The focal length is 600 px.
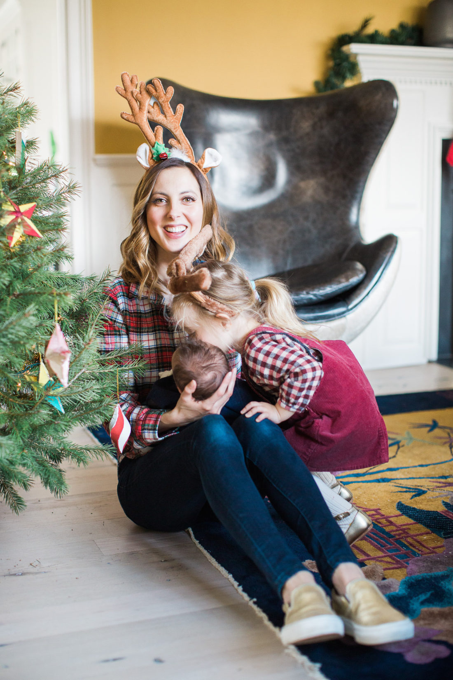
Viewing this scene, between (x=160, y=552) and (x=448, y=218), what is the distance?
9.77 feet

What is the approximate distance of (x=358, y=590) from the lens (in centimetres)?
97

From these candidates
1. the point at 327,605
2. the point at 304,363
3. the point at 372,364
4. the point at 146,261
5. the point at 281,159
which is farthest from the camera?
the point at 372,364

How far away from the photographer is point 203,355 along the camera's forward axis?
3.97 feet

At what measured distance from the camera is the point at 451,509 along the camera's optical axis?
156 cm

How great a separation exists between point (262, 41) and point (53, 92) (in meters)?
1.11

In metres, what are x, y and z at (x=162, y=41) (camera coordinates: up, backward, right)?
(1.47, -2.95, -0.32)

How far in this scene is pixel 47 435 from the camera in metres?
1.28

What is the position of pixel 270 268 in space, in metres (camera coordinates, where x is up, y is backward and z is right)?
(0.33, -2.76, 0.20)

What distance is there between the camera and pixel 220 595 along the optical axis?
1.19 metres

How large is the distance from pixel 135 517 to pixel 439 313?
9.42 feet

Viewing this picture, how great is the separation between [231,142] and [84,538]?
1930mm

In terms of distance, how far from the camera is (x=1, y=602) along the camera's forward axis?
118cm

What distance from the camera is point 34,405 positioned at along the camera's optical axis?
1.23 metres

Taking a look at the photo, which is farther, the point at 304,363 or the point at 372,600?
the point at 304,363

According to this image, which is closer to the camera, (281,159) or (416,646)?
(416,646)

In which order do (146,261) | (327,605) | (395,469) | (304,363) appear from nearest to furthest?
(327,605)
(304,363)
(146,261)
(395,469)

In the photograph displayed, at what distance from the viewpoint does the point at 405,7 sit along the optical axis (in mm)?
3342

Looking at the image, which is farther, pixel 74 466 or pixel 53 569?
pixel 74 466

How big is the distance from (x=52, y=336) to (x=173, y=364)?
0.26 metres

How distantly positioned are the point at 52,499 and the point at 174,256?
782 millimetres

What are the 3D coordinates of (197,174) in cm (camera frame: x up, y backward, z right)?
(44, -160, -8)

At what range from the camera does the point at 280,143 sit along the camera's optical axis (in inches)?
111
